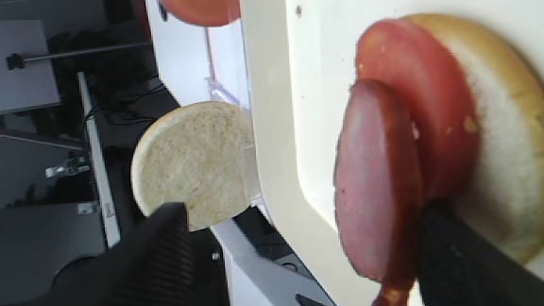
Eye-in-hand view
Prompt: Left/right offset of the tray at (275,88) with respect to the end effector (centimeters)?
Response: 1.6 cm to the left

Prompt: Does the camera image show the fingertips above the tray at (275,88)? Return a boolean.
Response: false

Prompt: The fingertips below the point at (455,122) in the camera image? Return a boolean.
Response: true

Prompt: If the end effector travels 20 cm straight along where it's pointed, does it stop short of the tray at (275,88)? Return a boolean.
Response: false

